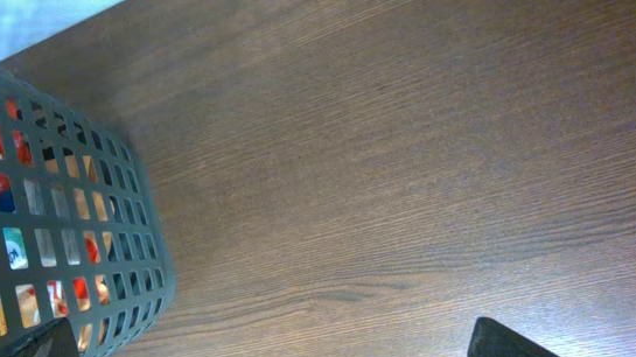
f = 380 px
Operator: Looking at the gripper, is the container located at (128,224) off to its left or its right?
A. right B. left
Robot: B
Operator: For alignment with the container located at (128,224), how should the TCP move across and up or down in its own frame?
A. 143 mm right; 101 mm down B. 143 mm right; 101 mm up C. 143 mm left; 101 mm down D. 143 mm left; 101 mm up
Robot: C
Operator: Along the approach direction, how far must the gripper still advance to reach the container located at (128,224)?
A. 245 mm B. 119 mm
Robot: A
